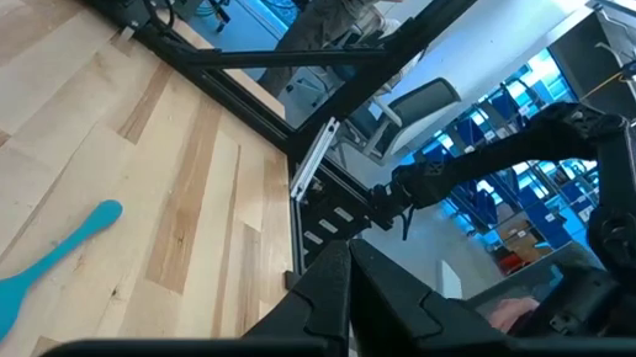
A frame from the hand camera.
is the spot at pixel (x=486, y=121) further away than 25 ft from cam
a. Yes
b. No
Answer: b
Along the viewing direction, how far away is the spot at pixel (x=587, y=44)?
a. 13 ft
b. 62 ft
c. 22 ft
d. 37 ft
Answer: a
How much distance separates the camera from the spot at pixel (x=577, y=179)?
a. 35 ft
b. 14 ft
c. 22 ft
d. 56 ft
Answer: b
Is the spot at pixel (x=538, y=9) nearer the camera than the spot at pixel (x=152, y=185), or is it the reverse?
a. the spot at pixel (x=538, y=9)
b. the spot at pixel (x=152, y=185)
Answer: b
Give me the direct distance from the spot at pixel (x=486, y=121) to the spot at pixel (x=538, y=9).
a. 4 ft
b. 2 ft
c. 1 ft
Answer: a
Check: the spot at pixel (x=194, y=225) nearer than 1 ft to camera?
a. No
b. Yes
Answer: a
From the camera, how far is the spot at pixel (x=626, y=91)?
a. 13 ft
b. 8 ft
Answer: a
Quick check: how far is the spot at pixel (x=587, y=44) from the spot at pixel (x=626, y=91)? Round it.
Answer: 2 ft
